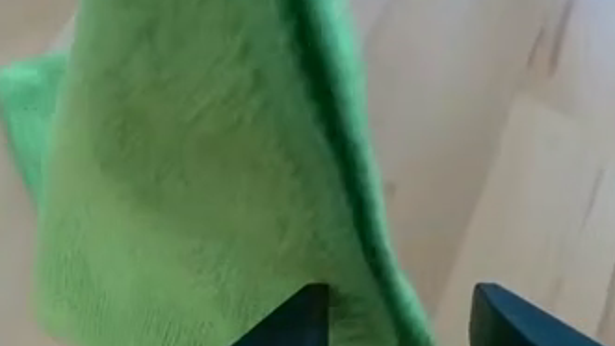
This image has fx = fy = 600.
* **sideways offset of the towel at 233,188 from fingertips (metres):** 0.034 left
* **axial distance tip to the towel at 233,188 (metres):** 0.026
